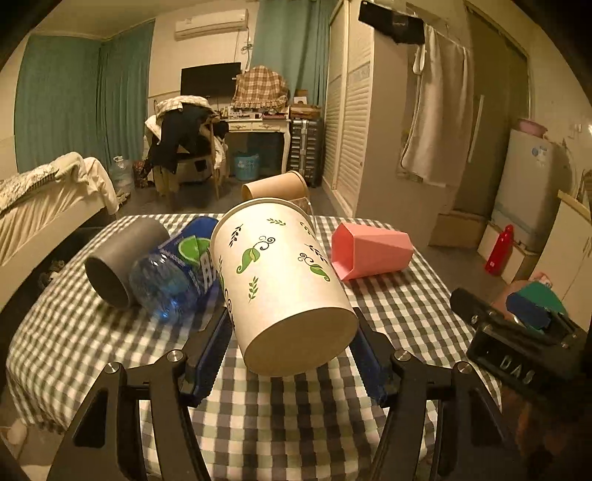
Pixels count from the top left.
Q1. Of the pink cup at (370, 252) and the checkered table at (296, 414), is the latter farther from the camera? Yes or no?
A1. no

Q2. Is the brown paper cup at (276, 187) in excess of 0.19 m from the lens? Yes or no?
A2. yes

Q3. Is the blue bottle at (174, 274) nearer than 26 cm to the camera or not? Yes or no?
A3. yes

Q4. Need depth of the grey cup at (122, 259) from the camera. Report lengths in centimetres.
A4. 18.0 cm.

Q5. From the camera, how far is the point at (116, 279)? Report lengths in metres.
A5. Its depth is about 0.213 m.

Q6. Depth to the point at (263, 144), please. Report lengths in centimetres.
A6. Its depth is about 232.4 cm.

